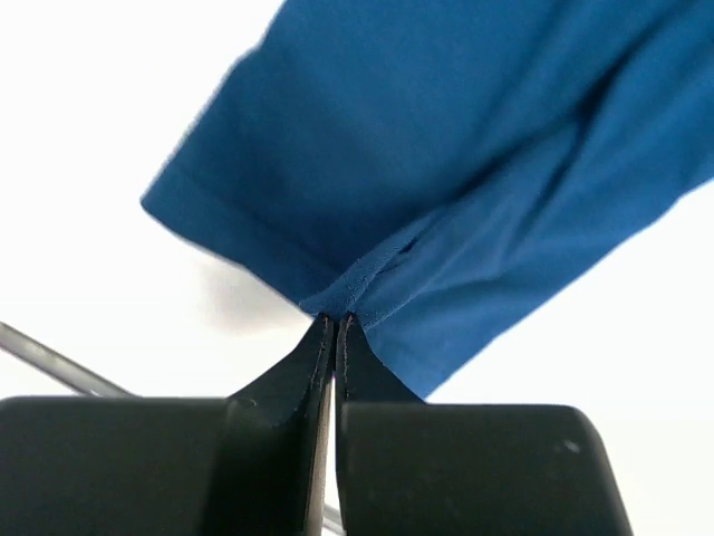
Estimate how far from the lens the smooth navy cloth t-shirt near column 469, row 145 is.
18.6 centimeters
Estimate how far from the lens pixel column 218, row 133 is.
18.0 centimeters
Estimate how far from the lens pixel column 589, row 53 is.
16.9 centimeters
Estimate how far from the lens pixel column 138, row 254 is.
20.4 centimeters
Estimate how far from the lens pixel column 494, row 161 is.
19.0 centimeters
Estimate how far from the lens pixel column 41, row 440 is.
3.2 centimeters
